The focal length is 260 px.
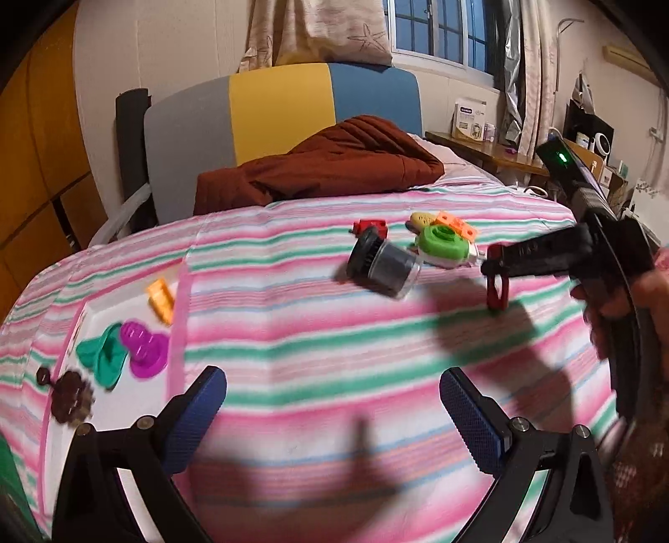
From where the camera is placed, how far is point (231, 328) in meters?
0.23

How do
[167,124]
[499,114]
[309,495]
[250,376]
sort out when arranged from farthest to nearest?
[499,114]
[167,124]
[250,376]
[309,495]

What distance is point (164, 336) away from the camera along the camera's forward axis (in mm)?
213

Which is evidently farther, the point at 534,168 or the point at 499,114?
the point at 499,114

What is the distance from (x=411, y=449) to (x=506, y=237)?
0.37 meters

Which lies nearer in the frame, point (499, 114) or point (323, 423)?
point (323, 423)

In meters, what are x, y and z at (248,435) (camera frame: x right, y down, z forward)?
(-0.060, 0.103, 0.156)

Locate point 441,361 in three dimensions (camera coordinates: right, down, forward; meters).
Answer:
(0.091, 0.058, 0.195)

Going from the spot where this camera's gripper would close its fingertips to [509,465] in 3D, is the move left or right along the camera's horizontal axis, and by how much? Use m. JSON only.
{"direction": "right", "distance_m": 0.050}

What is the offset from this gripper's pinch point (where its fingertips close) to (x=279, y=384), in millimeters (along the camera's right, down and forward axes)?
(-41, 38, 58)

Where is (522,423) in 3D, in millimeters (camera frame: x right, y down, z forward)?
(66, 45, 61)

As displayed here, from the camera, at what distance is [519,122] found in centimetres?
98.3

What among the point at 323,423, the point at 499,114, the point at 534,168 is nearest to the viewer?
the point at 323,423

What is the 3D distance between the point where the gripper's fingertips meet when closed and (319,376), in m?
0.07

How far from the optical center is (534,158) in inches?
42.83

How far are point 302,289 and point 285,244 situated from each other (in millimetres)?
93

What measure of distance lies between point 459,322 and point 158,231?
506mm

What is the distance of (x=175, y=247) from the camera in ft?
1.13

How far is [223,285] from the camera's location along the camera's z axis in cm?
27.2

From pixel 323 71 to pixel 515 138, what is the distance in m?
1.21

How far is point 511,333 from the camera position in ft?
0.69

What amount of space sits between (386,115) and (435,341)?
0.96 metres

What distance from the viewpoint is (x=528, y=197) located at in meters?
0.50

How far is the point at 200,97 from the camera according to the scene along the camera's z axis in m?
0.65

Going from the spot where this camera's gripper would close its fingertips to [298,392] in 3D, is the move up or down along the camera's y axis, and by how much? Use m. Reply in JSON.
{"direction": "down", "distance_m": 0.041}

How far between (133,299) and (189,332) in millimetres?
129

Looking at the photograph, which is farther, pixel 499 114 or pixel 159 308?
pixel 499 114
